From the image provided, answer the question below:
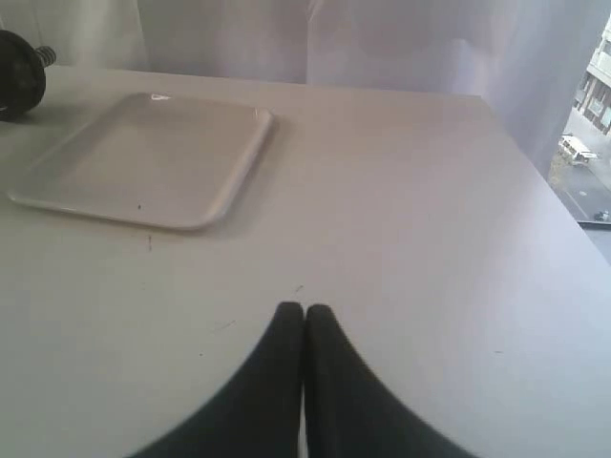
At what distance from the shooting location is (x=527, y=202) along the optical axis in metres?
0.46

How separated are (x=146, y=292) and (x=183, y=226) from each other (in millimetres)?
78

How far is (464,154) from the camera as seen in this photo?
0.53 m

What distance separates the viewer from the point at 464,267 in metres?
0.38

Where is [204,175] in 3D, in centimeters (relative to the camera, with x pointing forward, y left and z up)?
(47.2, 10.0, 3.2)

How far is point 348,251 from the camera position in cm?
38.5

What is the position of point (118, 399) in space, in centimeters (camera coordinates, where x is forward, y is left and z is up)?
(27.2, 10.6, -11.0)

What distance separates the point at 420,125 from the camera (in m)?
0.59

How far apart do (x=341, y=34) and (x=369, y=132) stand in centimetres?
17.2

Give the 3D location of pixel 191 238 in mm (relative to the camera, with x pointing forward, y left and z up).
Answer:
(392, 94, -26)

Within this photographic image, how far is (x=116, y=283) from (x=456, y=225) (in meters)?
0.29

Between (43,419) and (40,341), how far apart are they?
2.28 inches

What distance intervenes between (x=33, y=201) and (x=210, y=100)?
26.7 cm

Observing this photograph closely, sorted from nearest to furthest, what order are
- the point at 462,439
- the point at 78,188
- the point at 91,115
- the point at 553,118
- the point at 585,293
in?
the point at 462,439
the point at 585,293
the point at 78,188
the point at 91,115
the point at 553,118

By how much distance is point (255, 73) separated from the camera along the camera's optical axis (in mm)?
698

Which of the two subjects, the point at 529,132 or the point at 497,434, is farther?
the point at 529,132

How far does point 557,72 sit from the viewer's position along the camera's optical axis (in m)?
0.66

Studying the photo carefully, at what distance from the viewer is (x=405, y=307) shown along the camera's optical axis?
1.105 ft

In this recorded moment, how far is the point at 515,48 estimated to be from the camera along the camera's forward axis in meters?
0.65

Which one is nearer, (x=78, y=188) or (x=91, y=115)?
(x=78, y=188)

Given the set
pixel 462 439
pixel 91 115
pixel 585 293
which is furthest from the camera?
pixel 91 115

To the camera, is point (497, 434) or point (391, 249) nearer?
point (497, 434)

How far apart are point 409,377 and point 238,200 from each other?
0.732ft
